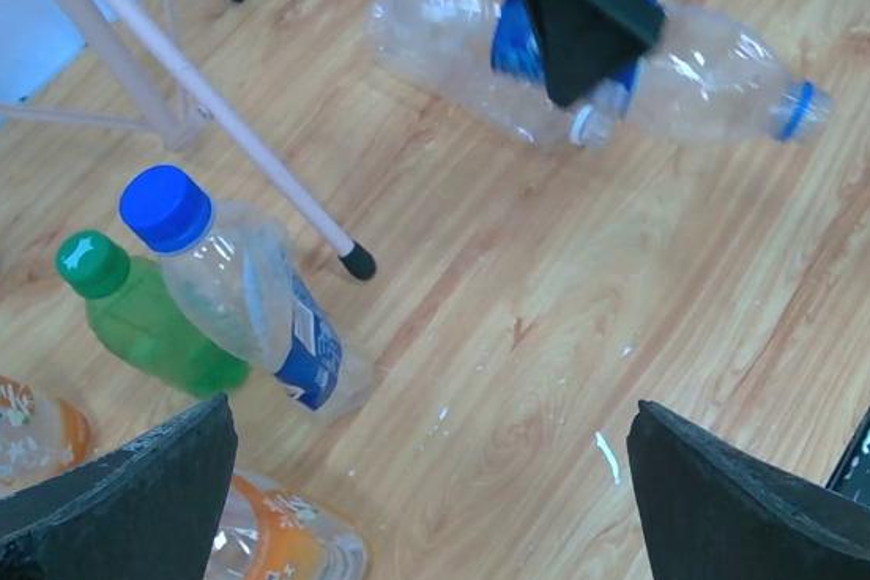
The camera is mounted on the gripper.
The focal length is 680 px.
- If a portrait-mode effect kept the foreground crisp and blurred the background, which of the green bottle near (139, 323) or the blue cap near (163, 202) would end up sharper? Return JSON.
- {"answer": "the blue cap"}
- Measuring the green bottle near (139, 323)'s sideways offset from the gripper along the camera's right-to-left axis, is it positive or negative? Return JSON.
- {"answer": "positive"}
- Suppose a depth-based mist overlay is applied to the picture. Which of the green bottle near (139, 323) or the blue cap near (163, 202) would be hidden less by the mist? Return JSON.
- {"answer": "the blue cap"}
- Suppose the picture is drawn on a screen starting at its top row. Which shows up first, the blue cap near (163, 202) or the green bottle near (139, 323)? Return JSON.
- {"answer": "the blue cap"}
